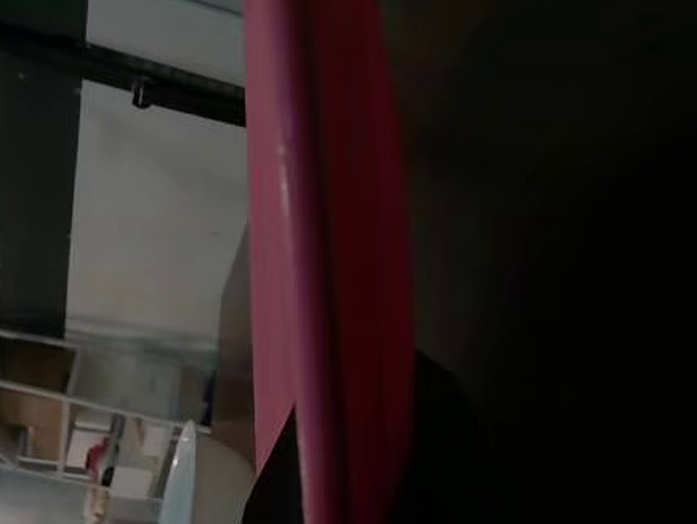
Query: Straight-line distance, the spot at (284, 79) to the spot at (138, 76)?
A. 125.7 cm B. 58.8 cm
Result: A.
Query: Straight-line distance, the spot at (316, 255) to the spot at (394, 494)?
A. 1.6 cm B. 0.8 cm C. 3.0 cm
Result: C.
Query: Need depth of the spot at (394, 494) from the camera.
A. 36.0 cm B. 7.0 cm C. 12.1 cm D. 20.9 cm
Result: B.
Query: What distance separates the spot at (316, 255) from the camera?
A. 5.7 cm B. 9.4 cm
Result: A.
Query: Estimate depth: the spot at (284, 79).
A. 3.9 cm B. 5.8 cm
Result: B.
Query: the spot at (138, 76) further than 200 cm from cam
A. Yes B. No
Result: B.
